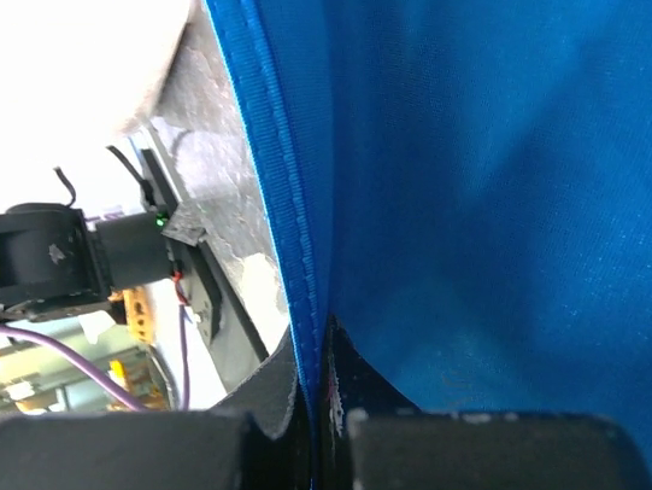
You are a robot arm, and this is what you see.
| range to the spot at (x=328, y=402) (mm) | 85 |
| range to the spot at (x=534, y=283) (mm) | 108 |
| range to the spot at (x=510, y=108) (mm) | 103 |
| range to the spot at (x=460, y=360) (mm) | 137 |
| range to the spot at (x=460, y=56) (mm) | 111 |
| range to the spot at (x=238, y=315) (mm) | 325 |
